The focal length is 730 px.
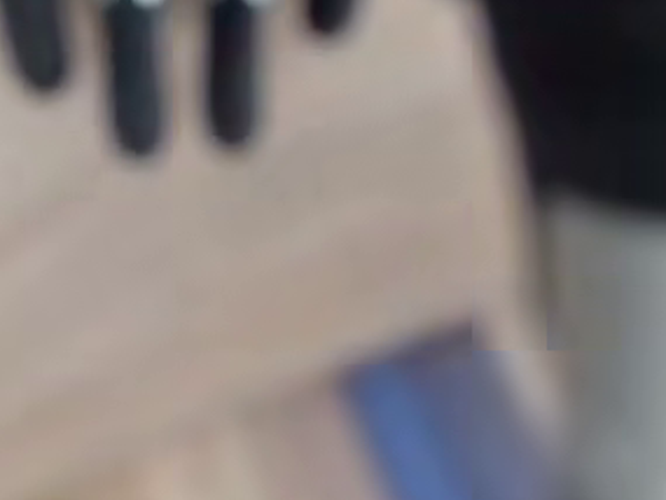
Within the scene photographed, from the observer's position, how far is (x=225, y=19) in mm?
171

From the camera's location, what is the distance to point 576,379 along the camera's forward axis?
138mm

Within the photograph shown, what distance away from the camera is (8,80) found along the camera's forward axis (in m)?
0.189

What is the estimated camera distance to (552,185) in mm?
112

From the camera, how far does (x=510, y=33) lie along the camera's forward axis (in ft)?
0.319
